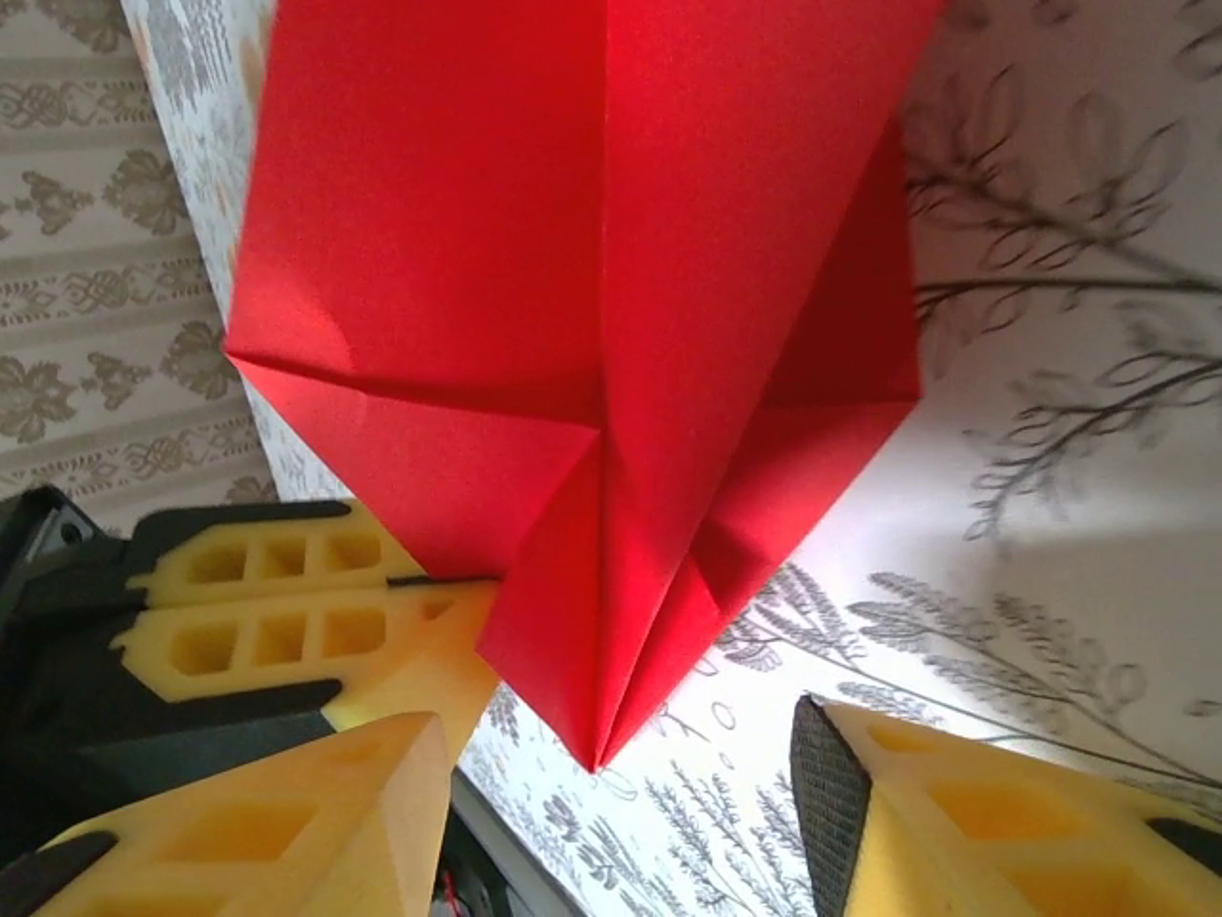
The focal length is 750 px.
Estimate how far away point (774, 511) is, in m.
0.10
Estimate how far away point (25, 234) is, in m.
0.57
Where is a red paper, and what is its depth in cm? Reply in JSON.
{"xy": [575, 297], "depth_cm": 9.7}
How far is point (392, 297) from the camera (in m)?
0.10
